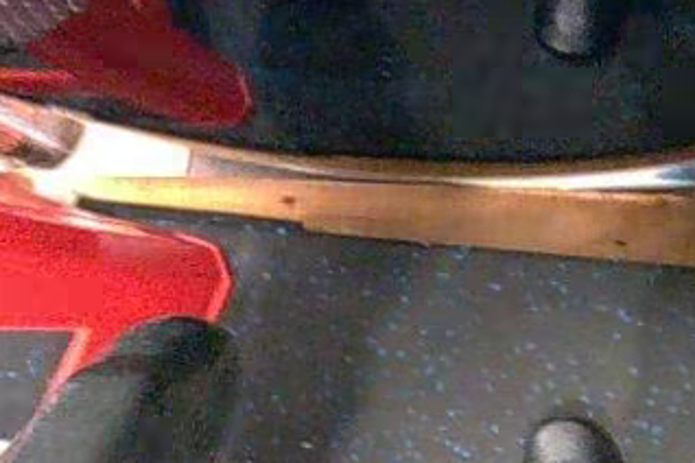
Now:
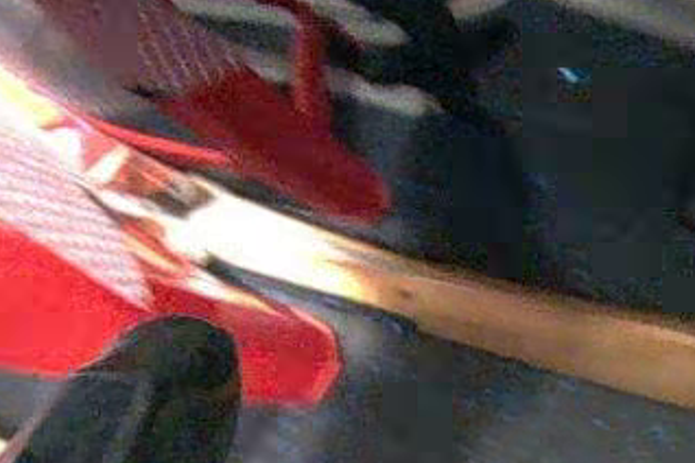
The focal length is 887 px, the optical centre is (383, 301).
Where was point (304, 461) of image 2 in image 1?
hidden
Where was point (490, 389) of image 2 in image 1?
[386, 275]
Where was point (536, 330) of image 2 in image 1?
[422, 211]
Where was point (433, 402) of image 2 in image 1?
[332, 299]
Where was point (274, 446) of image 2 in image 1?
hidden
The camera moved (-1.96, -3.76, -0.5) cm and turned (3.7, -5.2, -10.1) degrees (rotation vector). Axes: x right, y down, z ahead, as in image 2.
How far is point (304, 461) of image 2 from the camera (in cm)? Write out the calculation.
Same point in image 1: hidden, so can't triangulate
Depth by eye ≈ 71.7 cm
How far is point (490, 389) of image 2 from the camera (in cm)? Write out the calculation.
Same point in image 1: (386, 275)
Lens distortion: small
Corrected for the turn = (386, 275) rotated by (-3.7, 5.2, 10.1) degrees = (466, 340)
Shift in y = 340 − 389 = -49 px
Pixels from centre = 340 − 301 = 39 px
Depth = (focal length × move down − pixels from centre × move ahead) / shift = (887 × (-3.76) − 39 × (-0.5)) / (-49) = (-3335.12 − (-19.5)) / (-49) = -3315.62 / (-49) = 67.7 cm
